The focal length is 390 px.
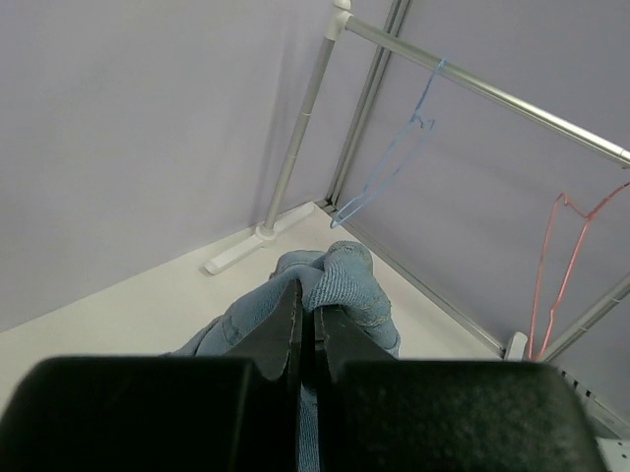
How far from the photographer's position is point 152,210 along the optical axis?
70.6cm

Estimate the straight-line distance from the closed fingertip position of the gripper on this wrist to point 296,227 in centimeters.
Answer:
87.8

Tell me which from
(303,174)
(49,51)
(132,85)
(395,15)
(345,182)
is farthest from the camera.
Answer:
(345,182)

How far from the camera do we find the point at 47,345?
640 millimetres

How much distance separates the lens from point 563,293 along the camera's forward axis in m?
0.825

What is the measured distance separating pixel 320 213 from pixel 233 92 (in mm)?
487

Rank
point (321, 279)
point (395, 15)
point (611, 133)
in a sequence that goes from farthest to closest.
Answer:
1. point (395, 15)
2. point (611, 133)
3. point (321, 279)

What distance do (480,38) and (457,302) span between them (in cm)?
63.0

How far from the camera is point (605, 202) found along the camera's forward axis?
0.698 metres

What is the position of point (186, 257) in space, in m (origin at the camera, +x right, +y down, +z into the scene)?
(-0.290, 0.039, 0.855)

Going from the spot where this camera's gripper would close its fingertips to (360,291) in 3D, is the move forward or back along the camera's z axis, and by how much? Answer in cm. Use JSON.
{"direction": "back", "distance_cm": 2.8}

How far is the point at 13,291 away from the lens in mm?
603

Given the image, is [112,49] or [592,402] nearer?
[112,49]

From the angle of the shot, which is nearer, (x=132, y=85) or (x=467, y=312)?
(x=132, y=85)

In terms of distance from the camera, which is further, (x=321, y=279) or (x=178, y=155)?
(x=178, y=155)

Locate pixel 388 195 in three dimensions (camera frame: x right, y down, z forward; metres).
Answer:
(0.197, -0.122, 1.053)

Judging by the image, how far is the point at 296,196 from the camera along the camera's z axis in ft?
3.458

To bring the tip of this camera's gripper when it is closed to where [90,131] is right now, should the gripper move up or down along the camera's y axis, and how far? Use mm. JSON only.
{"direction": "up", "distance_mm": 171}

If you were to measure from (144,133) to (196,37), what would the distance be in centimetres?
16.4

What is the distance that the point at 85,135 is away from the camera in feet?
1.735

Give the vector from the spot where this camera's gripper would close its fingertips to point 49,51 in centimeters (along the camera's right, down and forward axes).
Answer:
(-30.7, -23.7, 29.0)

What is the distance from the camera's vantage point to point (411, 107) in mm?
907

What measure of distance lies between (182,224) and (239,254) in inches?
5.83

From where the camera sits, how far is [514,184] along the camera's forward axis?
811mm

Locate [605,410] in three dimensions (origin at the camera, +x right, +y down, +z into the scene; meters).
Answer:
(0.641, 0.379, 0.842)

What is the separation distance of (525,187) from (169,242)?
75.1 cm

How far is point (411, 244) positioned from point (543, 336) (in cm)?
38.3
